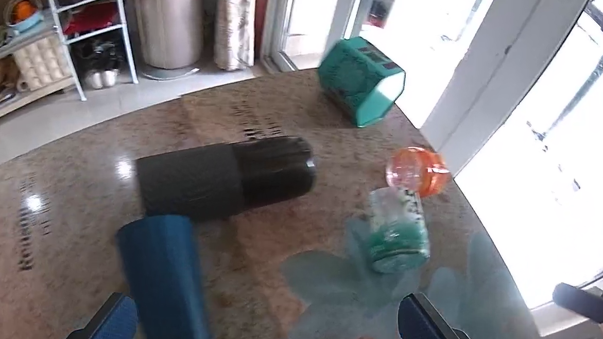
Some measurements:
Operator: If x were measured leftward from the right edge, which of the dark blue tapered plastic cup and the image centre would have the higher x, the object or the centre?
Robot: The object
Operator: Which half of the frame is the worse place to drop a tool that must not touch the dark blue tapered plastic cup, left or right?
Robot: Left
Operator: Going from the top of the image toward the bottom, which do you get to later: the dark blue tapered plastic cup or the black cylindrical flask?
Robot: The dark blue tapered plastic cup
